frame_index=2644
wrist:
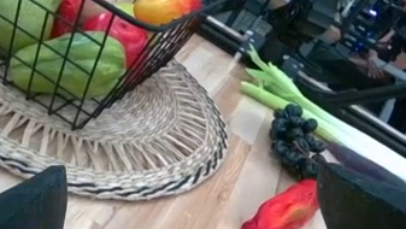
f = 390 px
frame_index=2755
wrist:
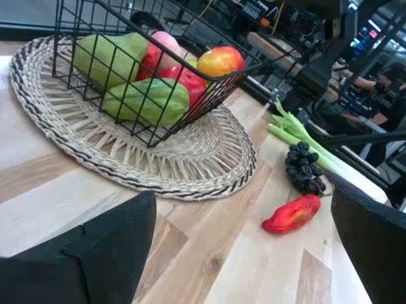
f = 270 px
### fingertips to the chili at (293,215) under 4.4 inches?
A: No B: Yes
A

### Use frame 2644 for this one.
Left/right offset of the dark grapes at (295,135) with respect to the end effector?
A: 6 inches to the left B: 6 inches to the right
B

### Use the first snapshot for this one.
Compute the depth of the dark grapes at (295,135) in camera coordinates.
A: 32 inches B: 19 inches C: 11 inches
B

